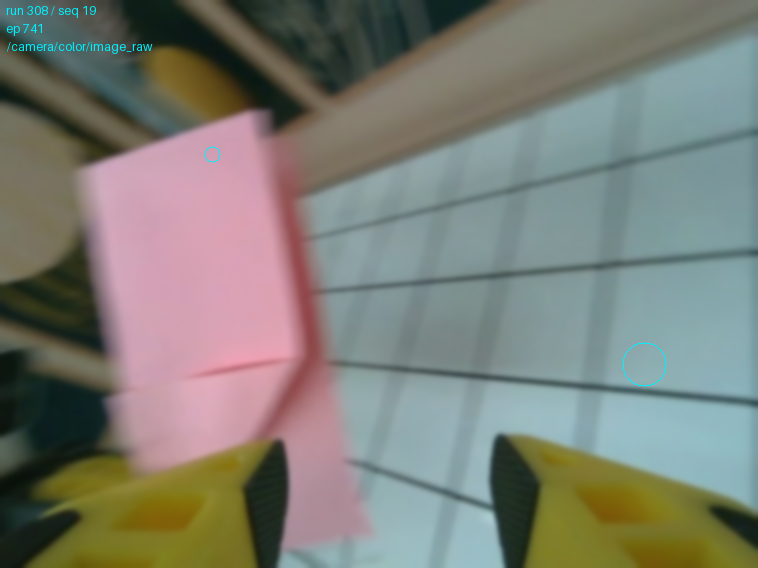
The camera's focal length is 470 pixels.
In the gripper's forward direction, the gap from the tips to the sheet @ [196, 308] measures 4 inches.
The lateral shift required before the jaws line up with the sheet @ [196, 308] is 3 inches to the left.
